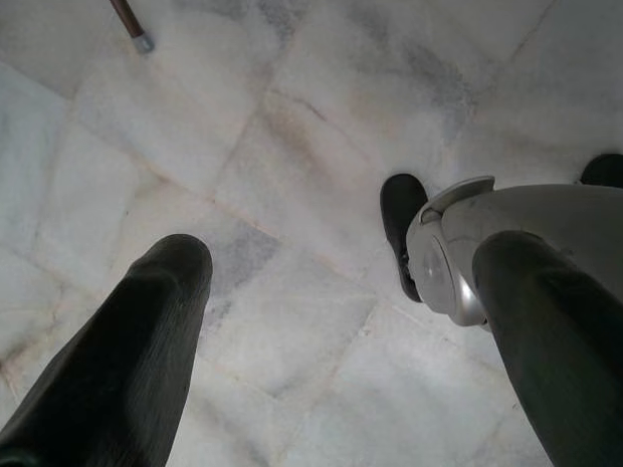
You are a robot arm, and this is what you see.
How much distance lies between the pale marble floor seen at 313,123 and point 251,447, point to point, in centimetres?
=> 53.2
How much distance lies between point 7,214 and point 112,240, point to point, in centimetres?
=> 19.0
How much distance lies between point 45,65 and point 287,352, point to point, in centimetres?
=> 58.6
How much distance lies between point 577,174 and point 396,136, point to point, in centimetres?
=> 25.5
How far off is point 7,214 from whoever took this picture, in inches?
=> 26.7
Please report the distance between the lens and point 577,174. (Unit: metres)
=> 0.559
